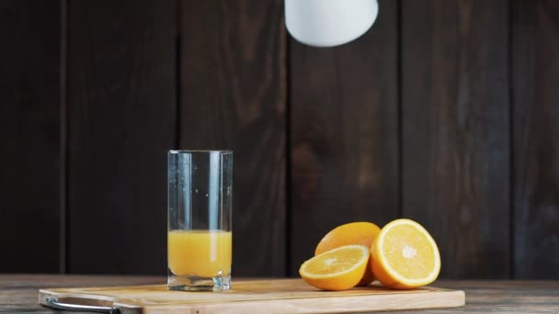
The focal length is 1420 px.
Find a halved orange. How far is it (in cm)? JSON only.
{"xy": [404, 255], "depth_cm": 145.8}
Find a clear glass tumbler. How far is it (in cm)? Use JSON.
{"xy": [199, 220], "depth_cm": 144.6}
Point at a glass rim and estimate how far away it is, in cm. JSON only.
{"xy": [201, 151], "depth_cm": 144.2}
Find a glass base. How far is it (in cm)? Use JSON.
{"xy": [198, 283], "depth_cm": 144.1}
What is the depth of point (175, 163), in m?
1.462
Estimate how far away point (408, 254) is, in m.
1.462
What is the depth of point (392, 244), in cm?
145.2
